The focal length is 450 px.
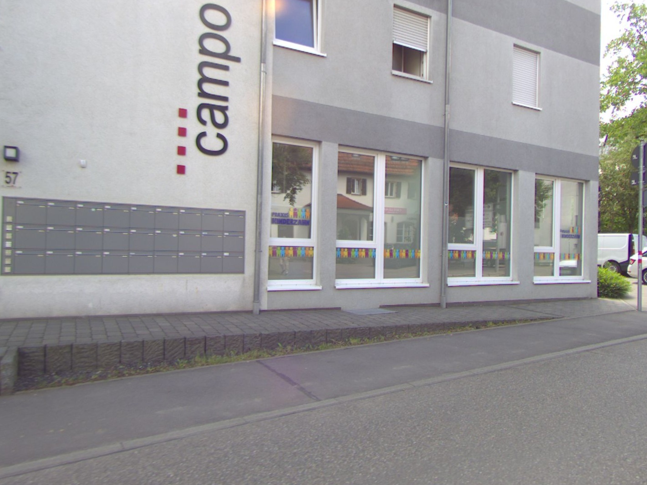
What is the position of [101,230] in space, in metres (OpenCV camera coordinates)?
(-3.28, -0.16, 6.41)

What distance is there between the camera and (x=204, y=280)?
7267 mm

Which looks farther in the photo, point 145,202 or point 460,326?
point 460,326

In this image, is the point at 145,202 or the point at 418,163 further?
the point at 418,163

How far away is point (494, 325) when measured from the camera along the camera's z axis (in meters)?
8.04

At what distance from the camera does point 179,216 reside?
23.0 ft

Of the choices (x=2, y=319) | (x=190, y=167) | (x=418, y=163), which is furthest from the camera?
(x=418, y=163)

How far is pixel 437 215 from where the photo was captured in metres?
9.87

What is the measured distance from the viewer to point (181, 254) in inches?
277

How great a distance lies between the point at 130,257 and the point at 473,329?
18.5 feet

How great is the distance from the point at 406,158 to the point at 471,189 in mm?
1766

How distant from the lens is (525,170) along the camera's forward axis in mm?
11335

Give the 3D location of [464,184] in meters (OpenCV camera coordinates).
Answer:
(4.00, -1.58, 13.07)

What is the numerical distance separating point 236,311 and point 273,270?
1038mm

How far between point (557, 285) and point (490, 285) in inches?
102

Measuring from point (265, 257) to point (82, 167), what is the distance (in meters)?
3.24

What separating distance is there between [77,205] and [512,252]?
954 centimetres

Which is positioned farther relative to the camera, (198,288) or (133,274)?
(198,288)

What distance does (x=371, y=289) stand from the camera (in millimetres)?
9002

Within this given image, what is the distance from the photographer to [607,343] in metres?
7.26

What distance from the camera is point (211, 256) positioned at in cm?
732

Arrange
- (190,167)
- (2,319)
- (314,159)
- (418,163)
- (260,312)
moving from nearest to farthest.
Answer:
(2,319) → (190,167) → (260,312) → (314,159) → (418,163)

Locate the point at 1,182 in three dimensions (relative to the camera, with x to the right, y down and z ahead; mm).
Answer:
(-4363, -780, 5800)
